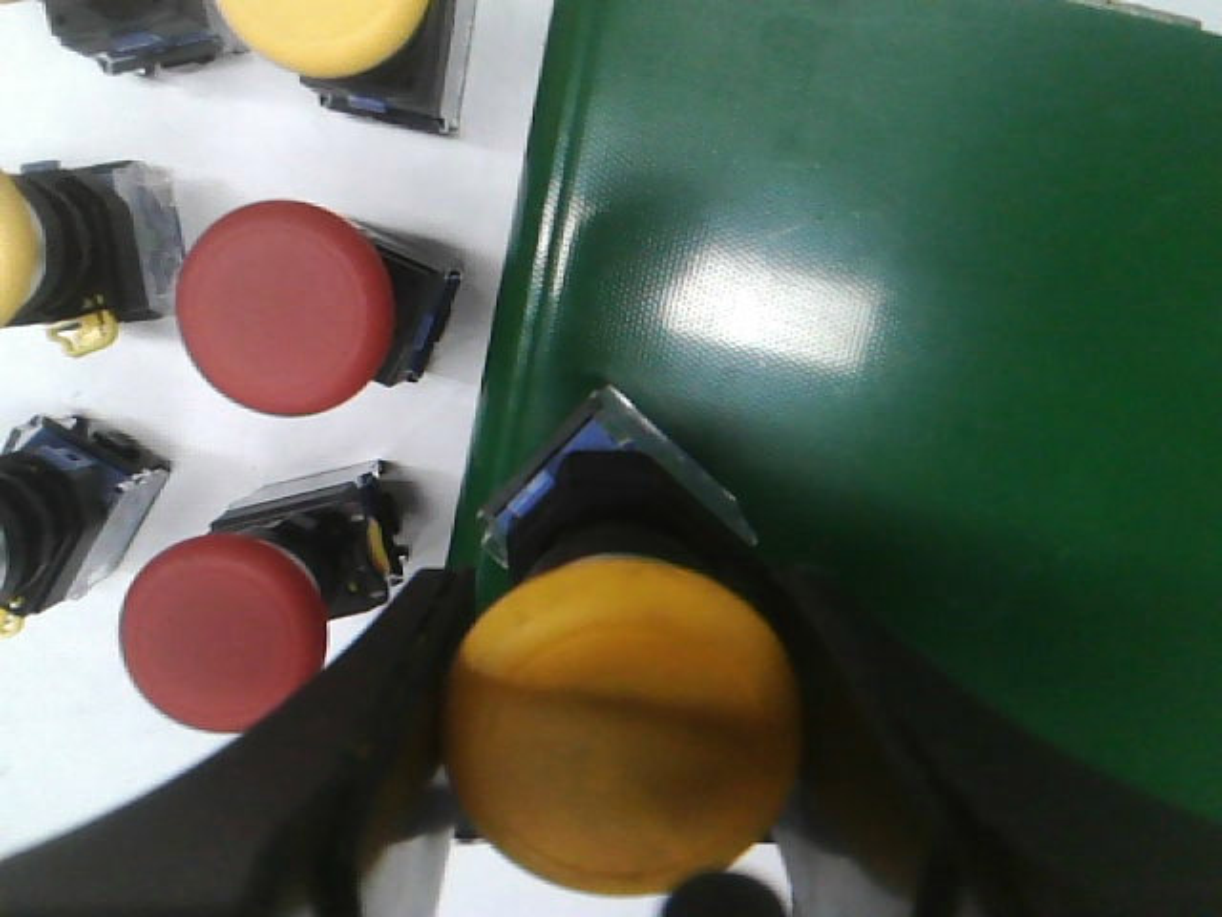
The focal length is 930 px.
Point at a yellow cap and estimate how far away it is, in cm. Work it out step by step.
Pixel: (325, 39)
Edge pixels: (243, 39), (409, 39)
Size in the image = 409 - 243 = 166 px
Real size ≈ 2.8 cm
Depth = focal length · real size / size in the image = 930 · 2.8 / 166 = 15.7 cm
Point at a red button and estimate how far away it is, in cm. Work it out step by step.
Pixel: (287, 297)
Edge pixels: (178, 307), (394, 307)
Size in the image = 394 - 178 = 216 px
Real size ≈ 3.7 cm
Depth = focal length · real size / size in the image = 930 · 3.7 / 216 = 15.9 cm
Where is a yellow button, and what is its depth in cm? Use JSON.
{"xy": [20, 234], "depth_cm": 16.7}
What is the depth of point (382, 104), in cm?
20.0
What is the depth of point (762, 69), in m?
0.164
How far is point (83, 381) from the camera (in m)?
0.241
